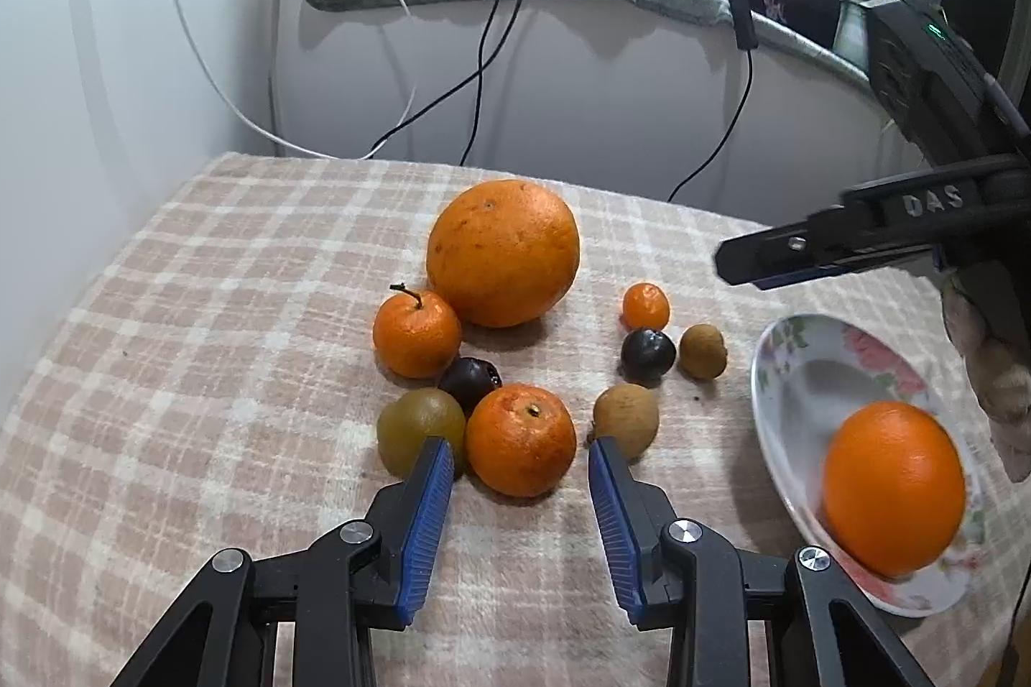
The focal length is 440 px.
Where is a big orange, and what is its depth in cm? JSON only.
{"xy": [519, 432], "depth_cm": 13.7}
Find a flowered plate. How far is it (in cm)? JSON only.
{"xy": [818, 367], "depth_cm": 20.6}
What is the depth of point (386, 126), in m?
0.436
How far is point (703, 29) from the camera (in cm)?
35.4
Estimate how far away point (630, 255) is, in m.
0.278
